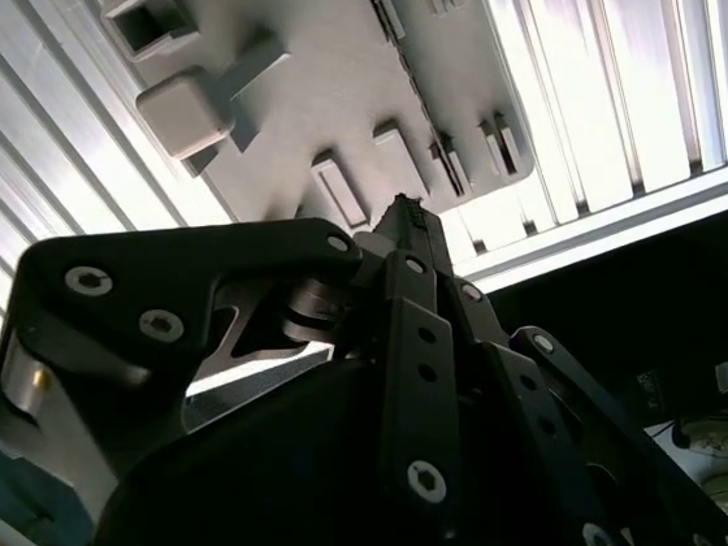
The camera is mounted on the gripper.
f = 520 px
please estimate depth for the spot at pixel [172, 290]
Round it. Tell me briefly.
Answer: Measured from the camera, the spot at pixel [172, 290] is 3 in away.
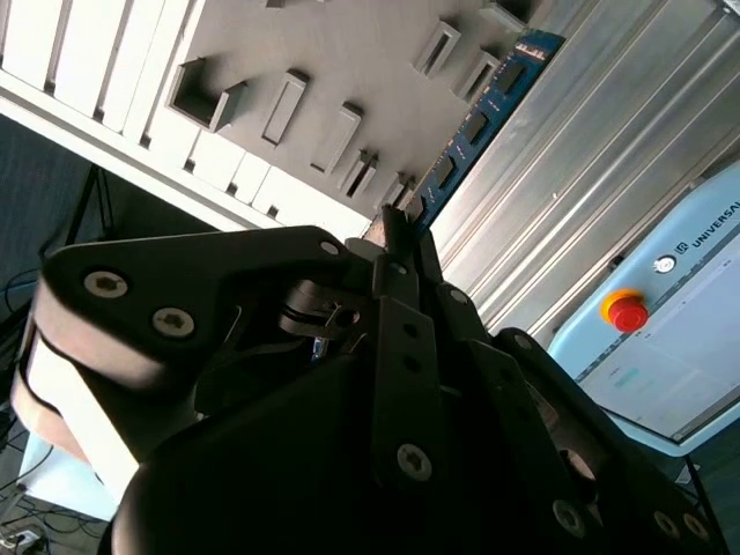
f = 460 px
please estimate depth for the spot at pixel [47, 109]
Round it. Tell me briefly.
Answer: Measured from the camera, the spot at pixel [47, 109] is 15 in away.
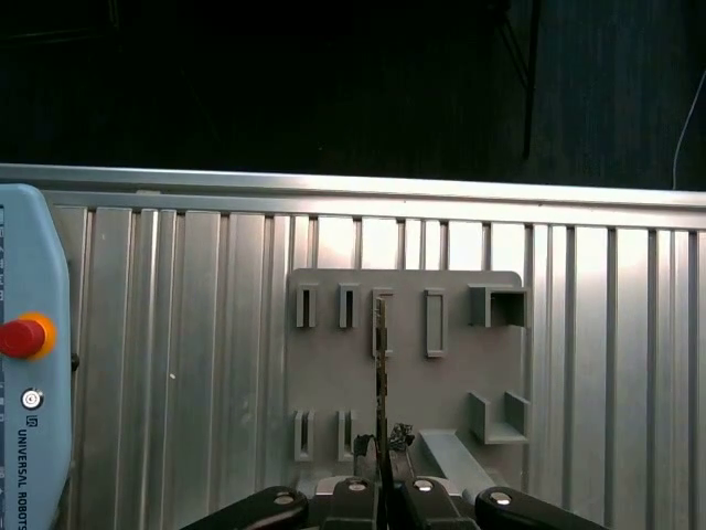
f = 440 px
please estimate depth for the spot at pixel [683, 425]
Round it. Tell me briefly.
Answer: Measured from the camera, the spot at pixel [683, 425] is 16 in away.
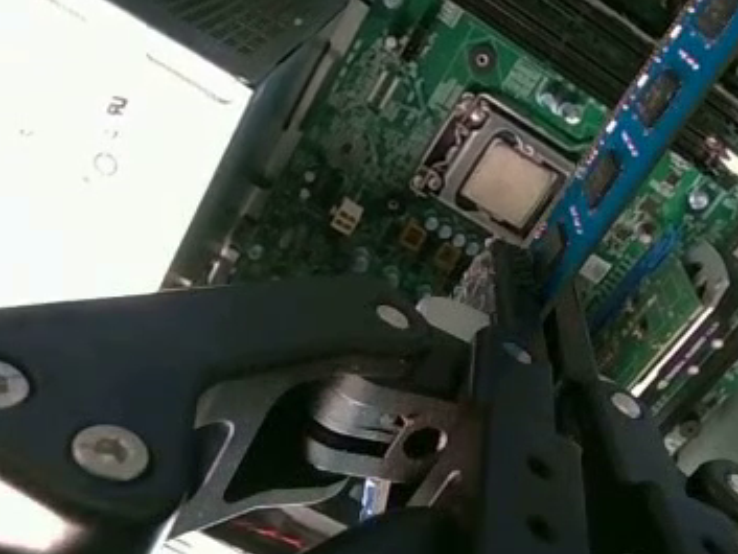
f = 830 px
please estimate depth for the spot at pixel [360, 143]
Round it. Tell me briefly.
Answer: Measured from the camera, the spot at pixel [360, 143] is 15 in away.
